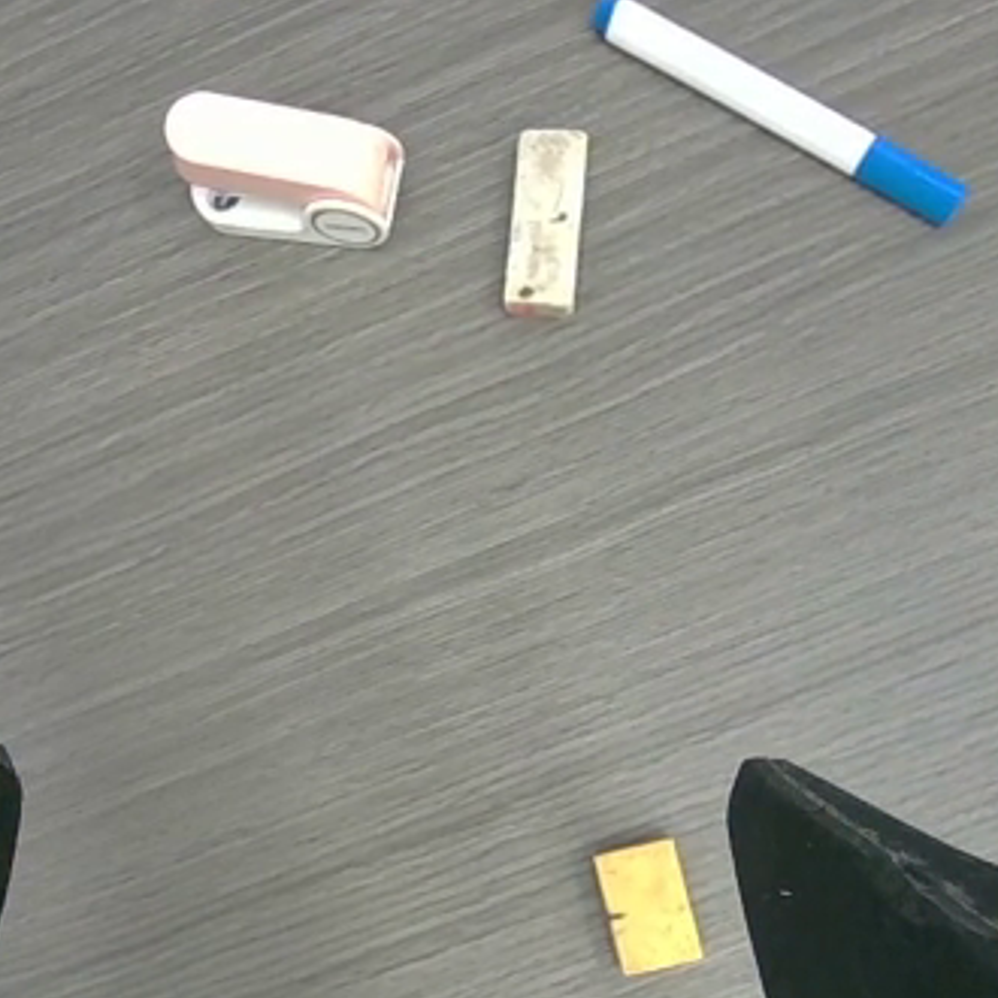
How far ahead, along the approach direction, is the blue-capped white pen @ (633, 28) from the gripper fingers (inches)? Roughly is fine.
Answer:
11 inches
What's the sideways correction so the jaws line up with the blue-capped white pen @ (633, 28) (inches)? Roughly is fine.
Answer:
Right: 3 inches
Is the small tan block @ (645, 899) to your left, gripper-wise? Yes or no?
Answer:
No
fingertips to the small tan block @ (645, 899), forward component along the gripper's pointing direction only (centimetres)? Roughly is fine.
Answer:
6 centimetres
